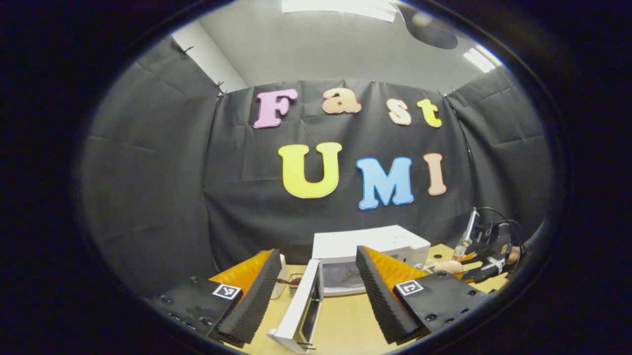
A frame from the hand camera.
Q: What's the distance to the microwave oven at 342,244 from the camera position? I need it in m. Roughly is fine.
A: 0.54 m
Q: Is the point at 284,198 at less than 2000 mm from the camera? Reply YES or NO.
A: YES
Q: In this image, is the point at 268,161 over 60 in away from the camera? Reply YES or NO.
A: NO
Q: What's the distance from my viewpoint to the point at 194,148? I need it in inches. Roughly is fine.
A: 28 in
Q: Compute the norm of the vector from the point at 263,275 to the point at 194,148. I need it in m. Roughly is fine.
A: 0.96 m
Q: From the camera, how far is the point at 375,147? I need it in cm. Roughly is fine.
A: 88 cm
